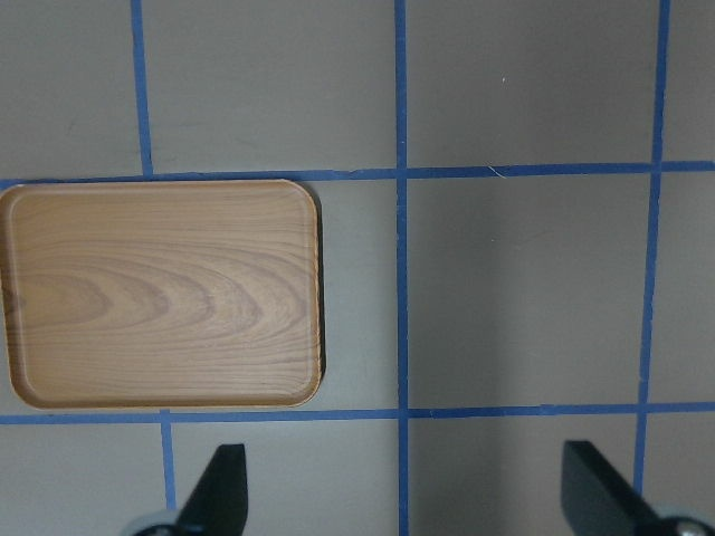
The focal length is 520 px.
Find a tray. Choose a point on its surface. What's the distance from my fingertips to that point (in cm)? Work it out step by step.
Where the fingertips would meet: pixel (400, 455), depth ≈ 16.0 cm
Tray: pixel (154, 295), depth ≈ 51.0 cm
Ahead = object depth - fingertip depth = 51.0 - 16.0 = 35.0 cm
Right of the fingertips ≈ -21.5 cm
Down from the fingertips ≈ -3.3 cm
Distance = sqrt(ahead^2 + right^2 + down^2) = sqrt(35.0^2 + (-21.5)^2 + (-3.3)^2) = 41.2 cm
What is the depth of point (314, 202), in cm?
49.8
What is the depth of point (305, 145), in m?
0.492
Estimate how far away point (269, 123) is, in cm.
49.0
